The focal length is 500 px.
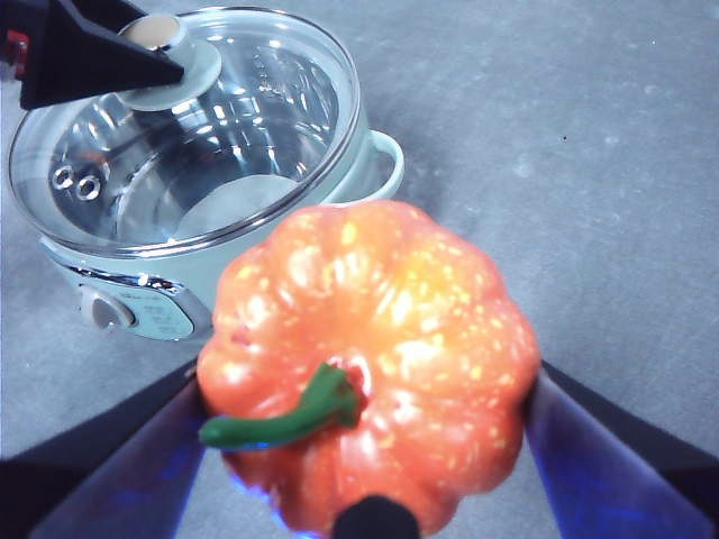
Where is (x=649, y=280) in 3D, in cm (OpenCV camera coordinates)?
(21.7, 0.9, 39.2)

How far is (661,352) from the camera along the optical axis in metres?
0.360

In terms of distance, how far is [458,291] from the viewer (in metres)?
0.099

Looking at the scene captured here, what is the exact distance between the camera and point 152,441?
0.082 m

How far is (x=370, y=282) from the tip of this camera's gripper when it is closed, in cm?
4.2

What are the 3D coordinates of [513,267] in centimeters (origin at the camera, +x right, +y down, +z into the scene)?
(11.9, 0.0, 41.3)

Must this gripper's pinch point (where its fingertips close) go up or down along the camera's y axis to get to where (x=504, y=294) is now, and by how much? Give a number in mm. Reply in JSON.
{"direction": "up", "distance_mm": 20}

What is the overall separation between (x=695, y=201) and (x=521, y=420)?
0.417 metres

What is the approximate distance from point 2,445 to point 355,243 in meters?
0.406

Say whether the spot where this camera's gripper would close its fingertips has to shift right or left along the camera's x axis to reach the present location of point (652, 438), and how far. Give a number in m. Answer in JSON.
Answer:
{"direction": "right", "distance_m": 0.042}

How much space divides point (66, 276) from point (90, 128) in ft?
0.455

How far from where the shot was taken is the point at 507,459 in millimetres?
96

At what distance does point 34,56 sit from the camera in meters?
0.267

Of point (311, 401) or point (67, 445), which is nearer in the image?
point (67, 445)

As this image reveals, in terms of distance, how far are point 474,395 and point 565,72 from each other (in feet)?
1.760

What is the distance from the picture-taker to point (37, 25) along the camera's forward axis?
0.257 meters

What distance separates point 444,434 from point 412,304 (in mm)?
24

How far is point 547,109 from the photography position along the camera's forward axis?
51.1 cm

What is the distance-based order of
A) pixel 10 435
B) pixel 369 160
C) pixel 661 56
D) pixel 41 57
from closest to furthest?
1. pixel 41 57
2. pixel 369 160
3. pixel 10 435
4. pixel 661 56

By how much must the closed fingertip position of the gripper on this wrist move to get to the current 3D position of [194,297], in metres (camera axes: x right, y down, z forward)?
(-0.108, -0.008, 0.183)

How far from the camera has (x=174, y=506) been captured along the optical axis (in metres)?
0.052

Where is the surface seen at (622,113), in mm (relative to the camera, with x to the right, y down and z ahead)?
(247, -150, 495)

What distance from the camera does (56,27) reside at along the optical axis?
10.26 inches

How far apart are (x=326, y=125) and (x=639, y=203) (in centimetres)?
27.3

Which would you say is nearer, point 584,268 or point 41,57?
point 41,57

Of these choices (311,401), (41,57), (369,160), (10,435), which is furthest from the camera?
(10,435)

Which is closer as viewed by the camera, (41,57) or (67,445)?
(67,445)
